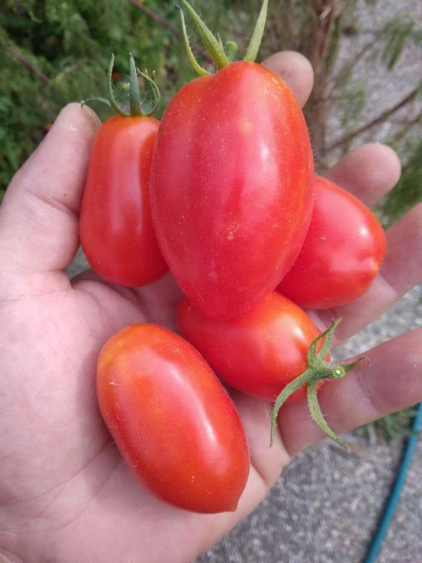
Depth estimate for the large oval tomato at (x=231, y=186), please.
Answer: I'd estimate 200 mm.
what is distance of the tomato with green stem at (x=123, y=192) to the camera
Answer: Depth: 223 mm.
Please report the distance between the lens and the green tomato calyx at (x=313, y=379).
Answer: I'd estimate 216 mm.
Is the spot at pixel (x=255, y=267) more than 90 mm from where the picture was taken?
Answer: yes
